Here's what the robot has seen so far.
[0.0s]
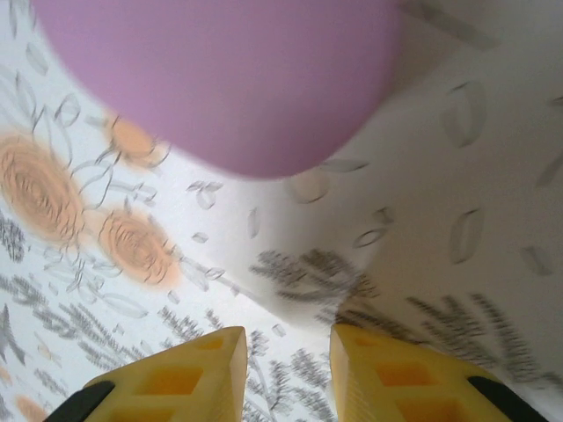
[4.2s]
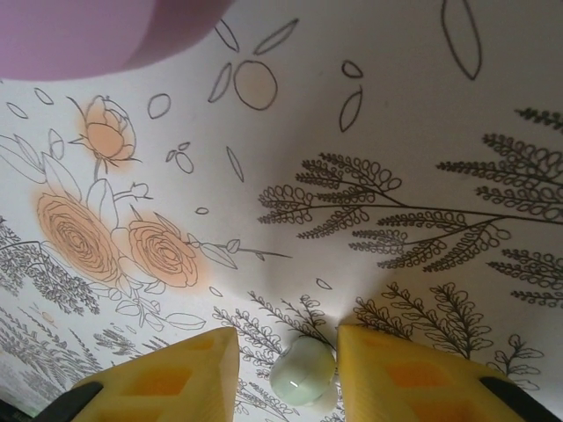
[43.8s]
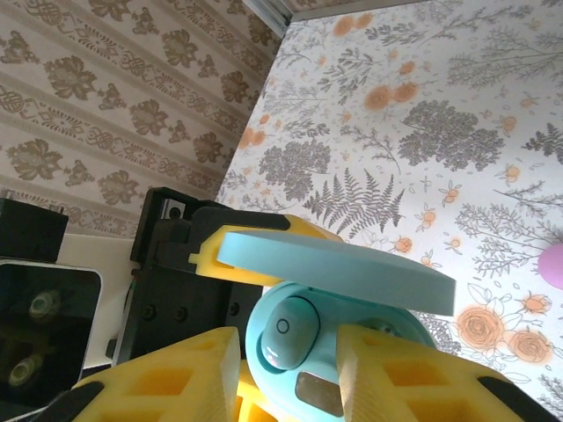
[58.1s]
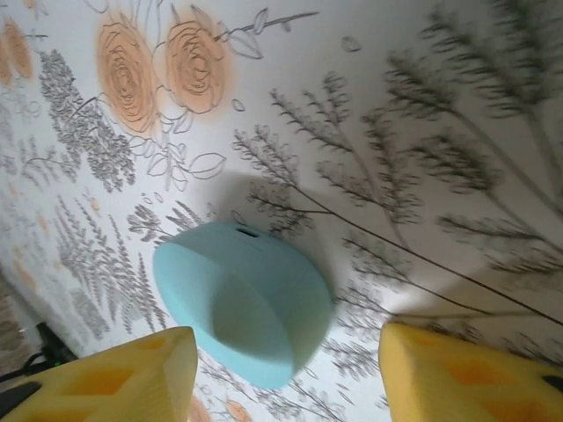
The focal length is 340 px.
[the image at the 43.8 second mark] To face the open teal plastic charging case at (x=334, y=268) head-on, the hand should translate 0.010 m to the right and 0.028 m up.
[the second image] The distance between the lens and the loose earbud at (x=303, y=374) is 0.090 m.
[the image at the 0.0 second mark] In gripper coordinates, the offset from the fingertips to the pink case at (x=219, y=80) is 0.010 m to the left, 0.068 m up and 0.018 m back.
